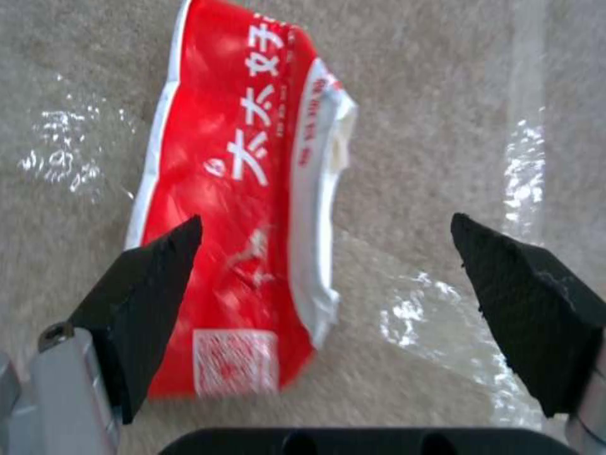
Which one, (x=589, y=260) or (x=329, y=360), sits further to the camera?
(x=589, y=260)

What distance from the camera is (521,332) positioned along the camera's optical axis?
0.09m

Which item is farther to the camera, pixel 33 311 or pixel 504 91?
pixel 504 91

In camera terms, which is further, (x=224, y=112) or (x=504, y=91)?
(x=504, y=91)

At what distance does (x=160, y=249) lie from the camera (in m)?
0.09

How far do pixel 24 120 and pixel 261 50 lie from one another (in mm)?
130

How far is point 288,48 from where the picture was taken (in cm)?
17.5

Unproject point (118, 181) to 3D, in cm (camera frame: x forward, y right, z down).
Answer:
(17.2, -10.5, -1.9)

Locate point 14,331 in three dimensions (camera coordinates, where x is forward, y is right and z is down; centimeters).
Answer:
(14.8, -14.1, 3.8)

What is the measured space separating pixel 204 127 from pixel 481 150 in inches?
8.21

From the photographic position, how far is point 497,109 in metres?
0.26

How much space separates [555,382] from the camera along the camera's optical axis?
0.257ft

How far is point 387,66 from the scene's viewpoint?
0.23 meters

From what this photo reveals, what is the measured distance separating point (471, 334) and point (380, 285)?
0.07 m

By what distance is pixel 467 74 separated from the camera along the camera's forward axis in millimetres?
251

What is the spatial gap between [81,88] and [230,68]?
0.284 ft

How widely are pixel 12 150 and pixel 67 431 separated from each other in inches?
6.38

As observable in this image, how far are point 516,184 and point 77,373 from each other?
0.953 ft

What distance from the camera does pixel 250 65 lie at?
0.563 feet

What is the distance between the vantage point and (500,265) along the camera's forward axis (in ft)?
0.32

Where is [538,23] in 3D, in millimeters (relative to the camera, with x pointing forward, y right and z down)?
(302, 231, -151)
